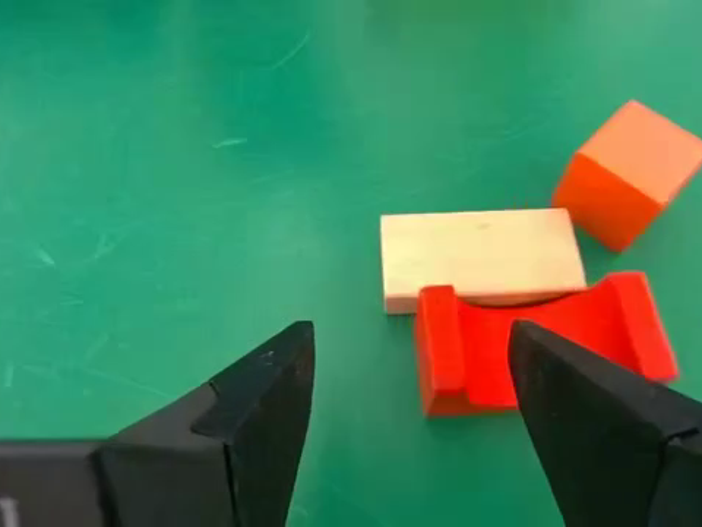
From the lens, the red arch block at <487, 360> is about 13 centimetres away.
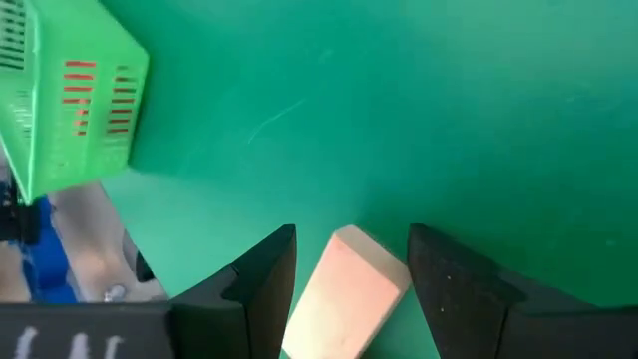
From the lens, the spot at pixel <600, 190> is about 8 centimetres away.
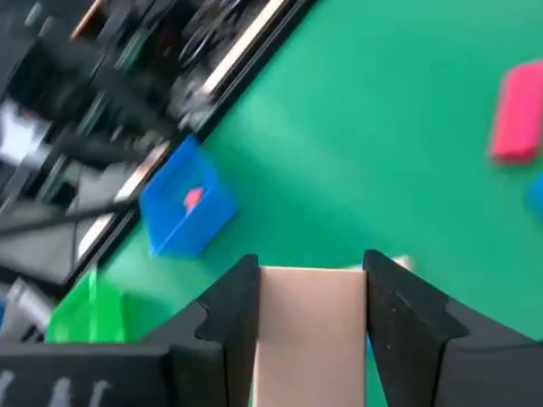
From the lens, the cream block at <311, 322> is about 9 centimetres away.
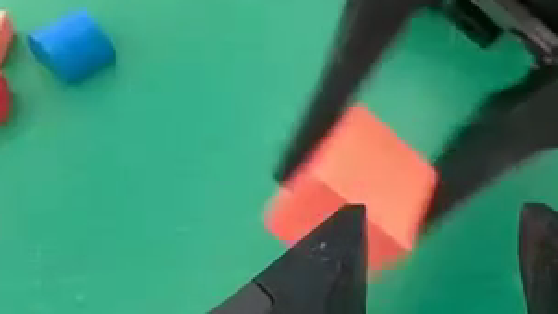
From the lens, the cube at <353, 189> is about 14 centimetres away.
